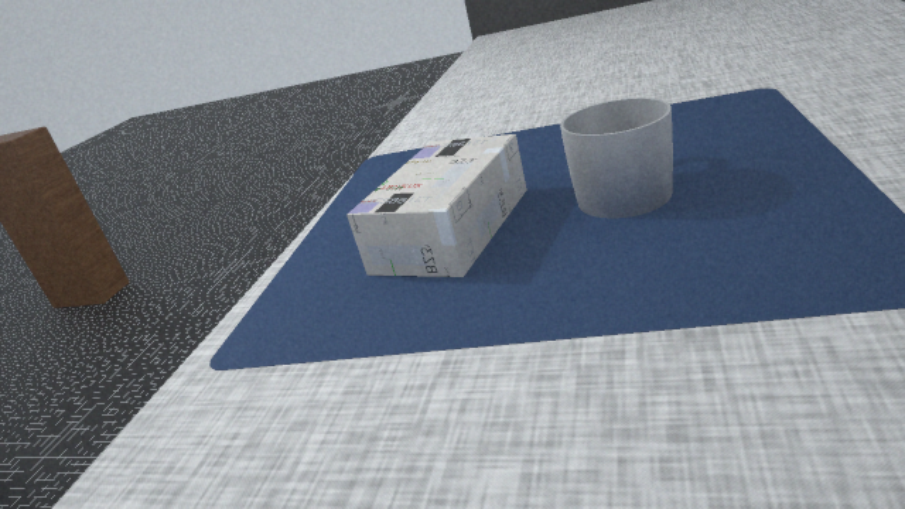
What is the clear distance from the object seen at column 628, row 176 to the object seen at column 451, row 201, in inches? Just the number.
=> 1.9
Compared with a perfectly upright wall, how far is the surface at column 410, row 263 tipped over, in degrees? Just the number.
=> 0
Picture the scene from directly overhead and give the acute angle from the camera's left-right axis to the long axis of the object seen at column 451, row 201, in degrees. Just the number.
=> 66
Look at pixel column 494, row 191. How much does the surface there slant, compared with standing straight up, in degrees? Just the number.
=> 0
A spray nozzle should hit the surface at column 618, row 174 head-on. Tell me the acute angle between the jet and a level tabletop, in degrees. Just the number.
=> 3
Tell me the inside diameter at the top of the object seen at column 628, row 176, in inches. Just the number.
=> 3.0
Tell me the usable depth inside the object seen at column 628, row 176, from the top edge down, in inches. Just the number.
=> 2.3
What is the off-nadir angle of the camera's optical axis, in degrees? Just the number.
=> 63
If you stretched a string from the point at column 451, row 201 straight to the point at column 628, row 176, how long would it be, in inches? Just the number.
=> 5.0
